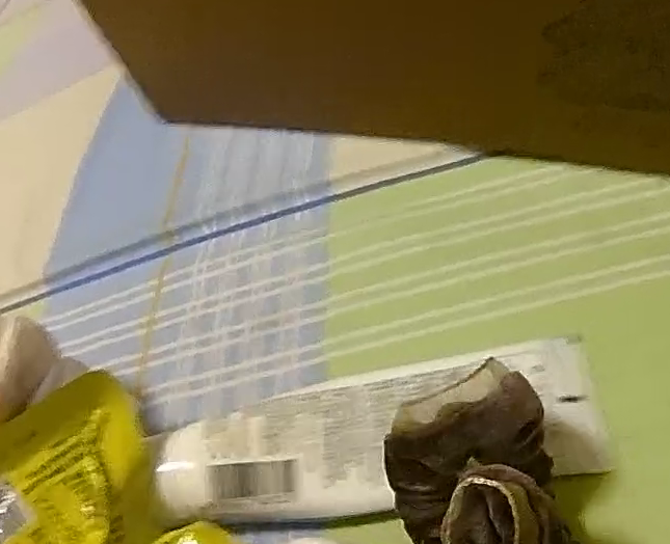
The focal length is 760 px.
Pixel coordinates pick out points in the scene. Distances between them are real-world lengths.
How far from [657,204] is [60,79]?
38.9cm

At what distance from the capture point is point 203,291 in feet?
0.981

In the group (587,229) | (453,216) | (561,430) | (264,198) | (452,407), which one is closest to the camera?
(452,407)

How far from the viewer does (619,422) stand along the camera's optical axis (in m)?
0.198

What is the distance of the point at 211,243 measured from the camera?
0.314m

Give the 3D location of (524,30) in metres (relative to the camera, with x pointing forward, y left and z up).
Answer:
(0.224, -0.054, 0.074)

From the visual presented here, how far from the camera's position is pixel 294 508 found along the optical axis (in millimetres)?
208

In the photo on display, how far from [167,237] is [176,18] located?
0.300ft

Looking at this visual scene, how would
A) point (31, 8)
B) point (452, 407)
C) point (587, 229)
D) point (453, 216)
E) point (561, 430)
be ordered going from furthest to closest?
point (31, 8), point (453, 216), point (587, 229), point (561, 430), point (452, 407)

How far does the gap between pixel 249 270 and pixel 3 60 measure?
38.6 cm

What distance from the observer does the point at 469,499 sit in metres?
0.122

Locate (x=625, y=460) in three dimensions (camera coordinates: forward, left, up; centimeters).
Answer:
(19.0, -7.6, -4.9)

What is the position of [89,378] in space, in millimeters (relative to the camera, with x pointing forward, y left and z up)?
(214, 71, -28)

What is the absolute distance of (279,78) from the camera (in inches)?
12.16

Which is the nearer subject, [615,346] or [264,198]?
[615,346]

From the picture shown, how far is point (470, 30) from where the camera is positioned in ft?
0.772

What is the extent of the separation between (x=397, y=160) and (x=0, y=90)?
14.12 inches

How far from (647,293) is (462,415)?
104 mm

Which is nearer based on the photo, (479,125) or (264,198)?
(479,125)

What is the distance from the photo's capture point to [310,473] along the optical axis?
21.0cm

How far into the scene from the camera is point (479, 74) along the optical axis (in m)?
0.250

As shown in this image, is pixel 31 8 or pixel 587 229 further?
pixel 31 8

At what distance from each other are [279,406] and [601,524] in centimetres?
9.7
